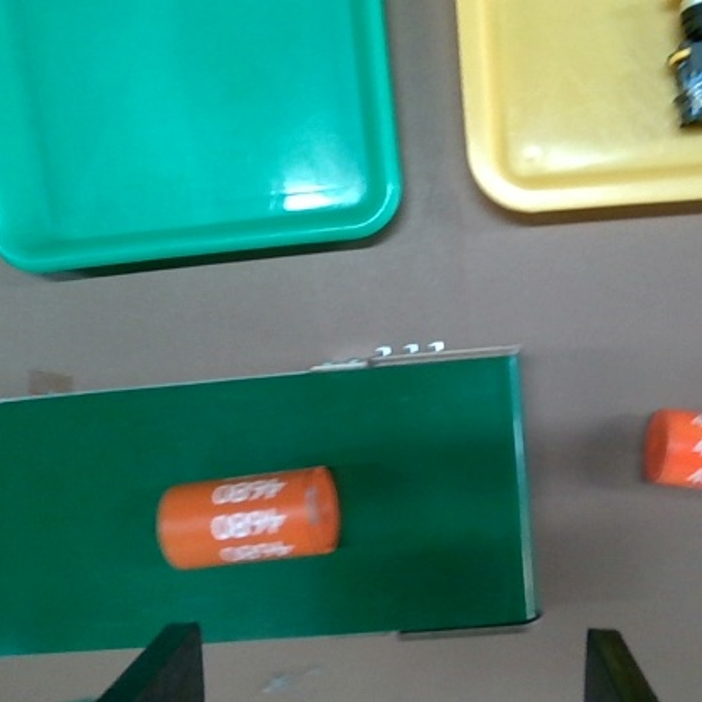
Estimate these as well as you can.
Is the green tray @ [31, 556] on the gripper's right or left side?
I'm going with left.
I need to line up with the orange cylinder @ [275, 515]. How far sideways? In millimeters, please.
73 mm left, more or less.
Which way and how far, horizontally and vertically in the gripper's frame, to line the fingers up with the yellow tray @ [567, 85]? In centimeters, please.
To center the yellow tray @ [567, 85] on the tool axis, the gripper moves 8.8 cm right and 22.6 cm up.
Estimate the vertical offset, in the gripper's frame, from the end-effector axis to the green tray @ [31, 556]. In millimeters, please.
The gripper's vertical error to the green tray @ [31, 556], expressed in its own frame, is 48 mm down.
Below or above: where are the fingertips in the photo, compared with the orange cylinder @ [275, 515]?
The fingertips appear below the orange cylinder @ [275, 515] in the photo.
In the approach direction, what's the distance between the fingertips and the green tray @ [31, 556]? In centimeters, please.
Roughly 20.3 cm ahead of the tips.
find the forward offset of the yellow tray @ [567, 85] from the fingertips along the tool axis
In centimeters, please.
25.4 cm ahead.
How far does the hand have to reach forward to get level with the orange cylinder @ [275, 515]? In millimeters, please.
About 172 mm along the axis.
